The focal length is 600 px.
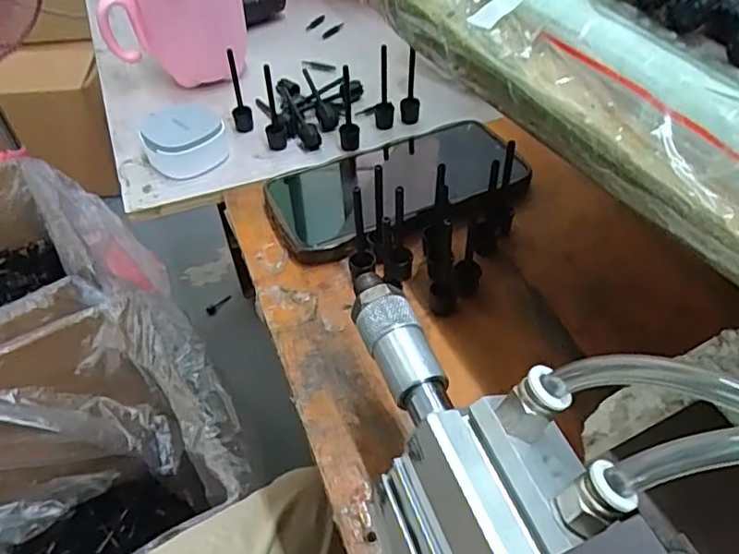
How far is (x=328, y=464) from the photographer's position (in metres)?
0.276

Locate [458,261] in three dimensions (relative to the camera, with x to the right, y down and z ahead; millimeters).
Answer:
(50, -9, 339)

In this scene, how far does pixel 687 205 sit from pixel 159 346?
59.7 cm

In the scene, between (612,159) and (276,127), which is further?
(276,127)

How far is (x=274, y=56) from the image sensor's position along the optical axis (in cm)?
56.2

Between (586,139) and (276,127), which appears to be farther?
(276,127)

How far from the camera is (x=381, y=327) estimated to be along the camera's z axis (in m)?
0.236

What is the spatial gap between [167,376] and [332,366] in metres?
0.374

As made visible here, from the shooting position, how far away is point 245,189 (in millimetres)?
413

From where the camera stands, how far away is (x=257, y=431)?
111.7 cm

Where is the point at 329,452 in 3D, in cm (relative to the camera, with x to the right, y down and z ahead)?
(-1.9, 8.2, 28.0)

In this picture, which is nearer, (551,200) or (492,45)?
(492,45)

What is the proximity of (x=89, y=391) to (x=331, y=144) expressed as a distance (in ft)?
1.550

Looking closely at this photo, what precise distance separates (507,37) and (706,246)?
11.9 cm

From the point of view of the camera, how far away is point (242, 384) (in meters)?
1.165

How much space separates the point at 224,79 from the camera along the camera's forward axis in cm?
51.5

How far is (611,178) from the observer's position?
7.65 inches

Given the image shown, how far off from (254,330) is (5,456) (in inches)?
22.19

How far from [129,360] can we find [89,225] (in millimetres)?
354

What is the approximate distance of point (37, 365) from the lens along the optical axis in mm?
681

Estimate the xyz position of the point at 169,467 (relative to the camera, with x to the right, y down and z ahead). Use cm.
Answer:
(-24.6, 23.5, 74.1)

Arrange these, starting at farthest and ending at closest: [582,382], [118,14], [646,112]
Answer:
[118,14], [646,112], [582,382]

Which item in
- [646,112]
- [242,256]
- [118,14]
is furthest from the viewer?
[118,14]
